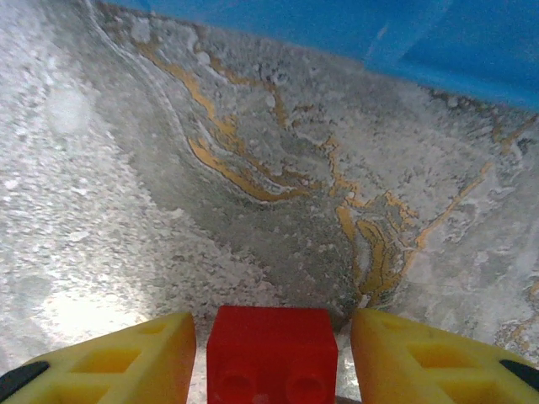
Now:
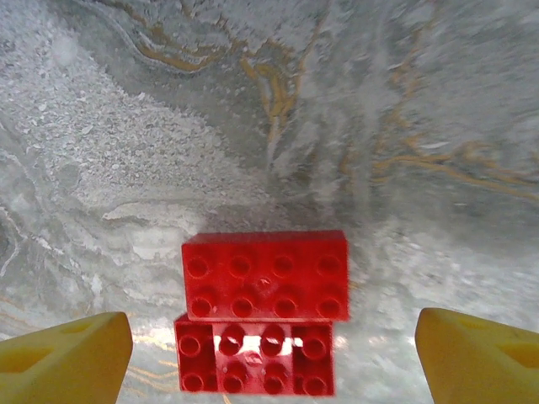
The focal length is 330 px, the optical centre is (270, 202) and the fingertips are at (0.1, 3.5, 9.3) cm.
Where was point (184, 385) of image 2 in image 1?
out of view
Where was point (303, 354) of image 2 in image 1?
out of view
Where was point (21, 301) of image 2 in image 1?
out of view
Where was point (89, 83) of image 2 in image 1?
[98, 172]
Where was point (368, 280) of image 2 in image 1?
out of view
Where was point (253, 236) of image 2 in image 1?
out of view
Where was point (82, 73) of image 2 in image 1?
[90, 154]
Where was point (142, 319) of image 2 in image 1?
out of view
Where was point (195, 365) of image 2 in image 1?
out of view
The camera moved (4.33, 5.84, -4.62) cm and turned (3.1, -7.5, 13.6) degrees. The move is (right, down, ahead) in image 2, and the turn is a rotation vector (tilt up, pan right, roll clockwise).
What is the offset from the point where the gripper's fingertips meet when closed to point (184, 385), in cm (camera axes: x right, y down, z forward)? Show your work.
Match in image 1: out of view, so can't triangulate
Depth ≈ 12.9 cm
Right of the camera ≈ -3.4 cm
Down from the camera ≈ 7.3 cm
From the fingertips = (right, down, depth) - fingertips = (-3.4, 7.3, 12.9) - (0.1, 3.5, 9.3) = (-3.5, 3.8, 3.6) cm
Between the fingers? no
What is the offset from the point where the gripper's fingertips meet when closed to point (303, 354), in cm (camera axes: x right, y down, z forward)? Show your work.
Match in image 1: out of view, so can't triangulate
Depth ≈ 13.0 cm
Right of the camera = (x - centre x) * depth / focal length = (303 - 270) * 13.0 / 330 = 1.3 cm
Down from the camera = (y - centre y) * depth / focal length = (354 - 202) * 13.0 / 330 = 6.0 cm
From the fingertips = (right, down, depth) - fingertips = (1.3, 6.0, 13.0) - (0.1, 3.5, 9.3) = (1.2, 2.5, 3.7) cm
Between the fingers? no
